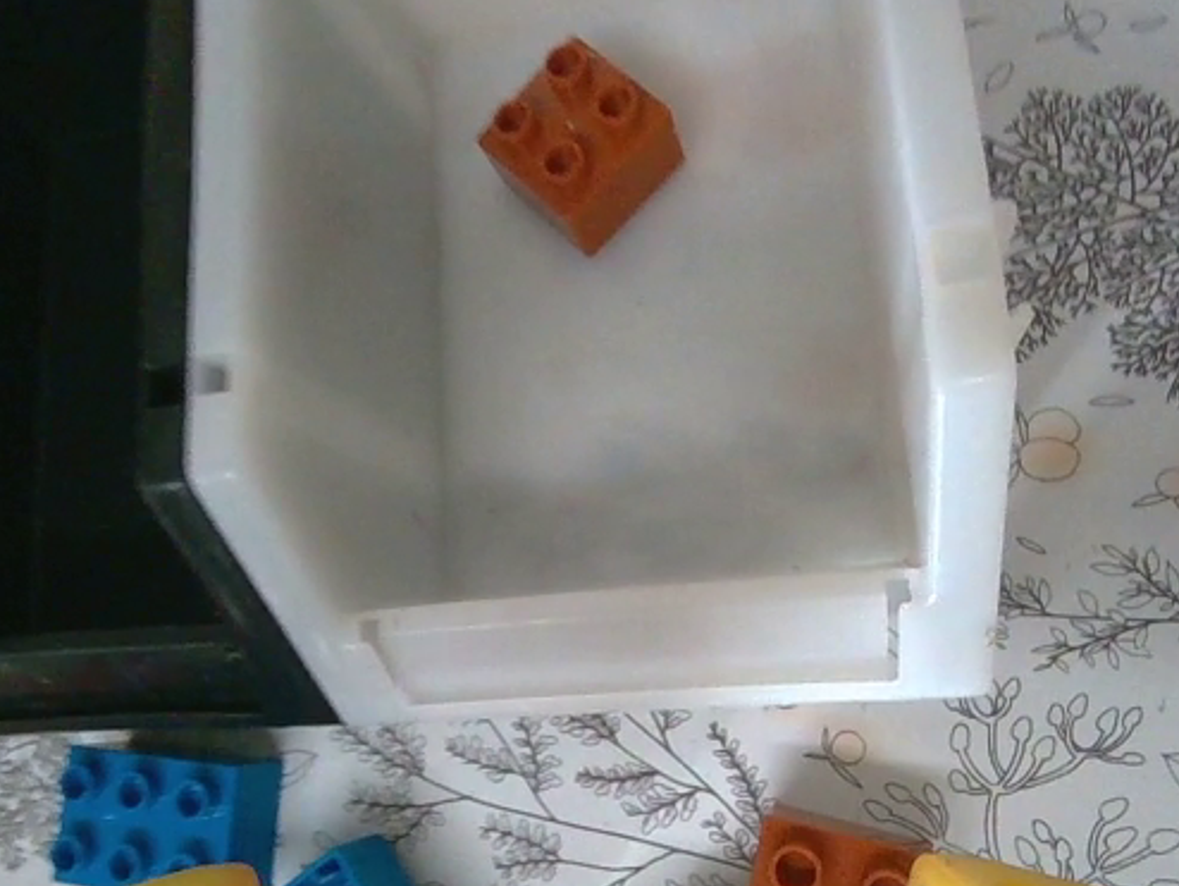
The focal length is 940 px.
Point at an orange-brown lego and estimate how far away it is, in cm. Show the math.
Pixel: (585, 142)
Edges: (525, 87), (645, 197)
Span in the image = sqrt((645 - 525)**2 + (197 - 87)**2) = 163 px
True span ~ 3.5 cm
Depth = focal length * true span / span in the image = 940 * 3.5 / 163 = 20.2 cm
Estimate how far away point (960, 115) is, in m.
0.125
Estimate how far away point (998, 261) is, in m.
0.118
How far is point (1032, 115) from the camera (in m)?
0.194
